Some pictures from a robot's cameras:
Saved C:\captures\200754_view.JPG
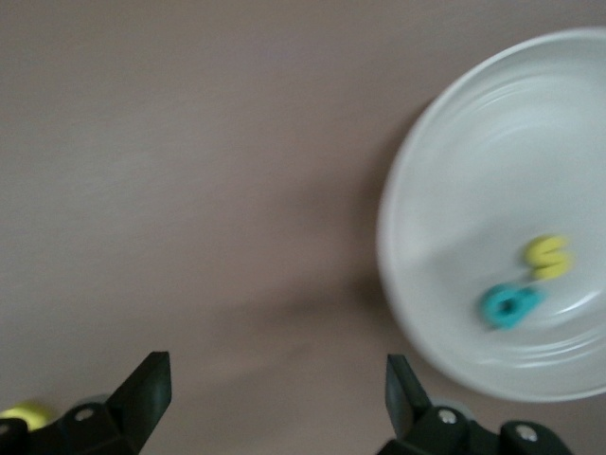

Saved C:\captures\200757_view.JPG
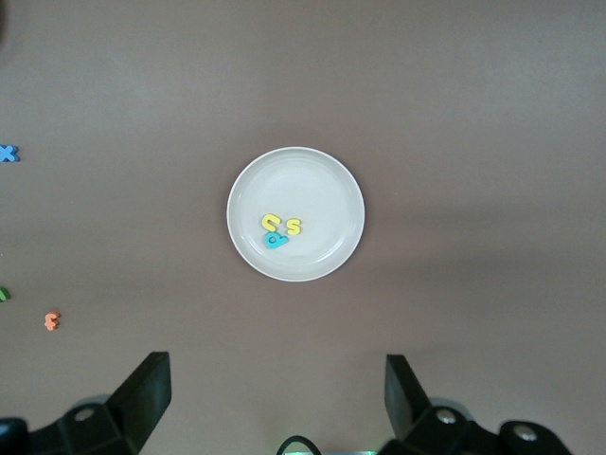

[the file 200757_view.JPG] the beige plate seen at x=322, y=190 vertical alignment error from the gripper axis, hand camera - 7.3 cm up
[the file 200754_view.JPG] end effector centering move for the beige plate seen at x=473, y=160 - 10.6 cm to the right; 9.3 cm up
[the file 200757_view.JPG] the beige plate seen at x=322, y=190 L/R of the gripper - Right
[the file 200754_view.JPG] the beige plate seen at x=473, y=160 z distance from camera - 20.5 cm
